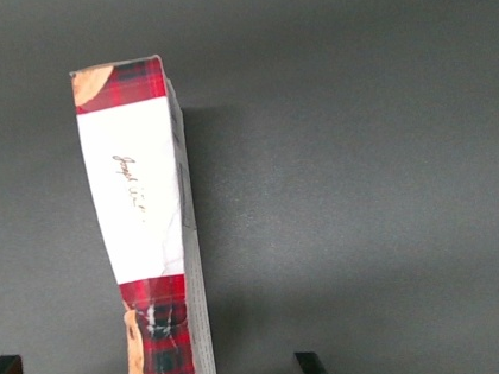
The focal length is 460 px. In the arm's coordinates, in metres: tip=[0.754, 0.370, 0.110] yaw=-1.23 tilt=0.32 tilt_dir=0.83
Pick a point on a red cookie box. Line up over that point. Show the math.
Red cookie box: pixel (150, 310)
Going straight down, the gripper lands at: (164, 346)
Gap right in the picture ≈ -0.006 m
Gap up in the picture ≈ 0.014 m
Picture right, in the arm's axes = (cos(yaw), sin(yaw)) = (cos(-1.23), sin(-1.23)) = (0.334, -0.942)
Picture up, in the arm's axes = (-sin(yaw), cos(yaw)) = (0.942, 0.334)
Move = gap right · picture right + gap up · picture up = -0.006 · (0.334, -0.942) + 0.014 · (0.942, 0.334) = (0.011, 0.010) m
New position = tip + move = (0.754, 0.370) + (0.011, 0.010) = (0.765, 0.380) m
Distance to move = √(0.011² + 0.010²) = 0.015 m
Lined up before the move (within 0.02 m)? 0.015 < 0.02, so yes
